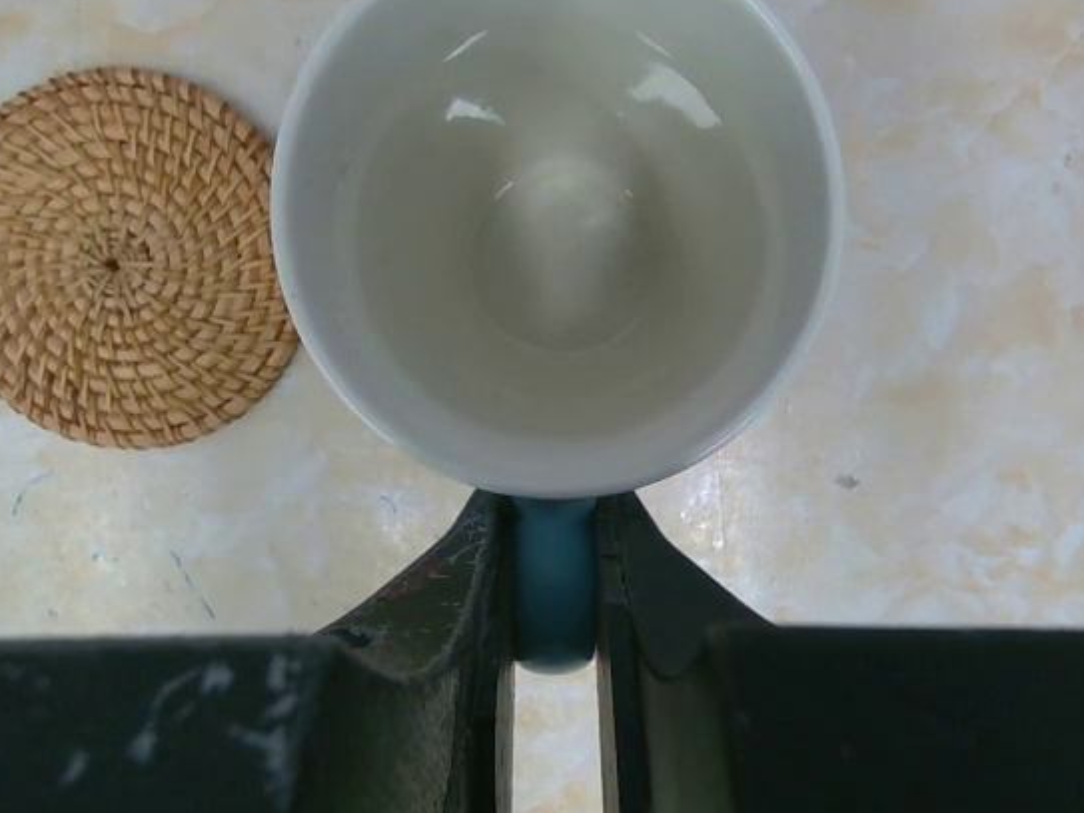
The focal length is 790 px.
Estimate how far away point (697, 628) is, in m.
0.074
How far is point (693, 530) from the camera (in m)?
0.238
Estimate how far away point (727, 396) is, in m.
0.112
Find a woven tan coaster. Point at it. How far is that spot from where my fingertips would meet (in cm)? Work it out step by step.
Where the fingertips would meet: pixel (565, 478), depth: about 14.9 cm
Woven tan coaster: pixel (116, 300), depth: about 22.0 cm
Forward = object depth - fingertip depth = 22.0 - 14.9 = 7.1 cm
Right of the fingertips: about -12.9 cm
Down from the fingertips: about -4.0 cm
Total distance = sqrt(forward^2 + right^2 + down^2) = sqrt(7.1^2 + (-12.9)^2 + (-4.0)^2) = 15.3 cm
